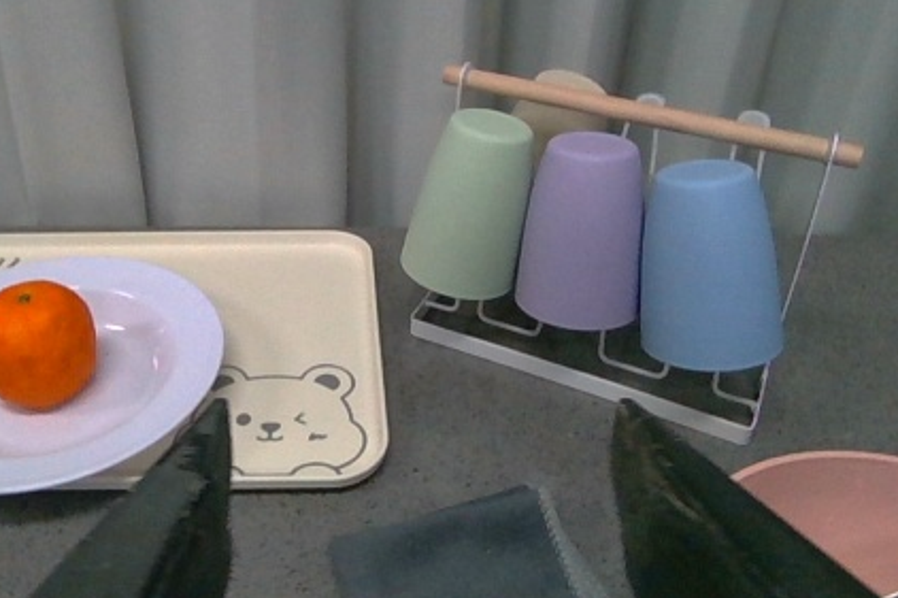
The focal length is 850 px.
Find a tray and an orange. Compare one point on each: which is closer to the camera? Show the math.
Tray: at (294, 292), depth ≈ 65.9 cm
Orange: at (32, 337), depth ≈ 50.1 cm
Comparison: 50.1 < 65.9
Answer: orange
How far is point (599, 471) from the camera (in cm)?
49.9
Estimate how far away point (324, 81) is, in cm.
69.2
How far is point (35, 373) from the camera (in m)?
0.504
